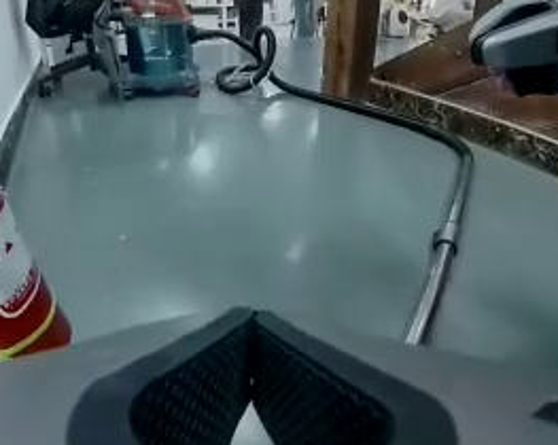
The surface at (308, 102) and the vacuum near (153, 41) are 0.715 m apart.
Between the surface at (518, 49) and the vacuum near (153, 41), the lens is nearest to the surface at (518, 49).
Subtracting the depth of the surface at (308, 102) from that of the surface at (404, 20) gives 2.208 m.
Given the surface at (90, 291) and the surface at (465, 166), the farther one from the lens is the surface at (465, 166).
